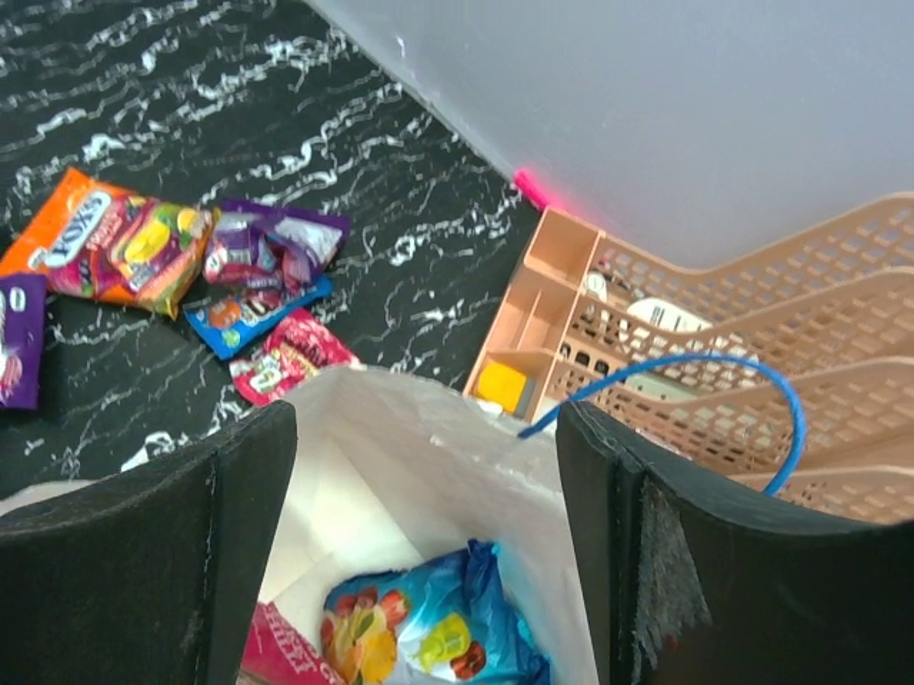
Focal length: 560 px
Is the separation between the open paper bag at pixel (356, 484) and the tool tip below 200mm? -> No.
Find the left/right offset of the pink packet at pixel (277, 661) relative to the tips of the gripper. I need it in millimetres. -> left: 104
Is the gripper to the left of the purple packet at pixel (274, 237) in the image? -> No.
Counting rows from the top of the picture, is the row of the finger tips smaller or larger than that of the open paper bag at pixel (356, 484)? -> Smaller.
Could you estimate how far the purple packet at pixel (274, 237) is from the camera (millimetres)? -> 518
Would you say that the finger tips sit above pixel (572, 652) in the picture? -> Yes.
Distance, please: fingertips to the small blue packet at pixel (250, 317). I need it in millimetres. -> 437
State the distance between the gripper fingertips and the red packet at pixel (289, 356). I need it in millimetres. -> 424
